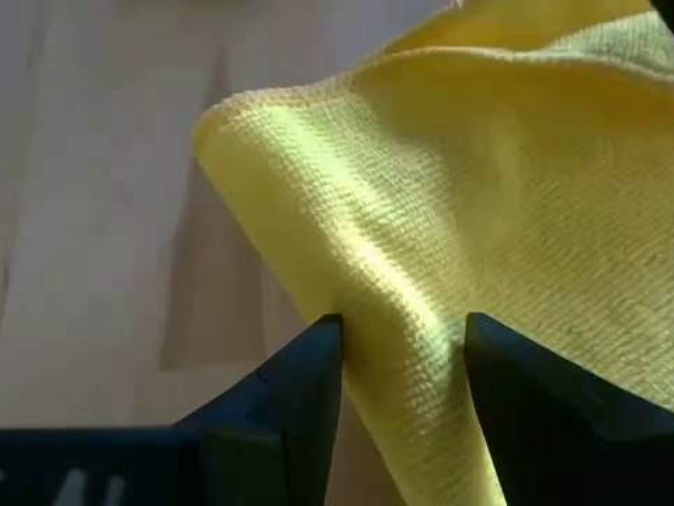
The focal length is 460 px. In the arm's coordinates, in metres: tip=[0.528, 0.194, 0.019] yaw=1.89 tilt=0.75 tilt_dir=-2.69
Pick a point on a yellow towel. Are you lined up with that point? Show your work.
Yellow towel: at (518, 176)
Where the gripper would land if lowered vertically: (408, 332)
Offset right in the picture ≈ 0.033 m
Offset up in the picture ≈ 0.047 m
Picture right, in the arm's axes = (cos(yaw), sin(yaw)) = (cos(1.89), sin(1.89)) = (-0.314, 0.949)
Picture up, in the arm's axes = (-sin(yaw), cos(yaw)) = (-0.949, -0.314)
Move = offset right × picture right + offset up × picture up = 0.033 × (-0.314, 0.949) + 0.047 × (-0.949, -0.314) = (-0.055, 0.017) m
New position = tip + move = (0.528, 0.194) + (-0.055, 0.017) = (0.473, 0.211) m
Distance to move = √((-0.055)² + 0.017²) = 0.058 m
Lined up (within 0.02 m)? 0.058 ≥ 0.02, so no
